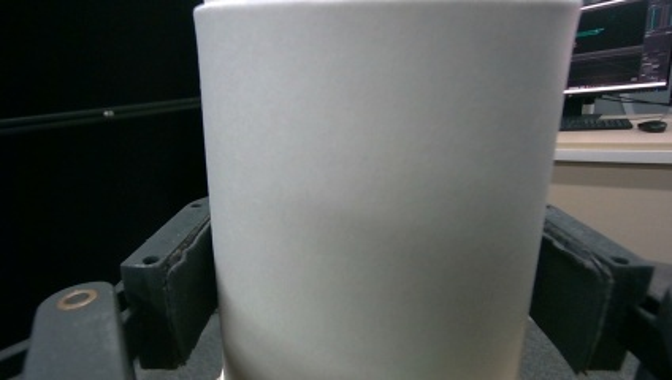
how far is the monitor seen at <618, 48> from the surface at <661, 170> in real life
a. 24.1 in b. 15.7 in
a
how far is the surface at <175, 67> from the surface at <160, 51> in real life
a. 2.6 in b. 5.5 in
a
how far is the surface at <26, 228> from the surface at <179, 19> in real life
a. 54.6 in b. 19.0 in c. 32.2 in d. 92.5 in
c
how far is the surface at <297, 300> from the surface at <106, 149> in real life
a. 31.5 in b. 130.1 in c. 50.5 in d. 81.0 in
c
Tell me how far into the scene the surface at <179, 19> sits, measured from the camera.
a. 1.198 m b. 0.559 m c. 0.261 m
a
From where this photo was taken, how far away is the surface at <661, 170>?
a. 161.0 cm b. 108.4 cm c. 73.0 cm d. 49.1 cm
b
